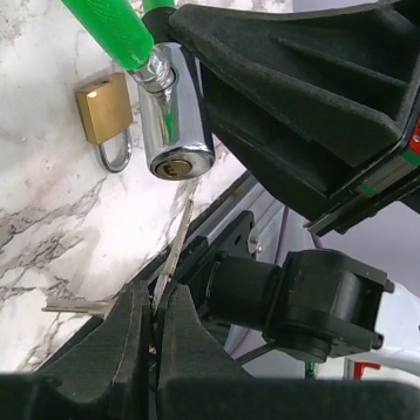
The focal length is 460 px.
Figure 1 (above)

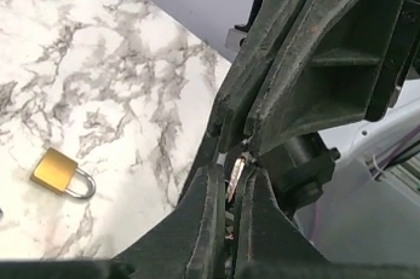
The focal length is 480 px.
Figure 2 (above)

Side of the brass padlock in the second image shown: left.
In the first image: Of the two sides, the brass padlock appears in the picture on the left.
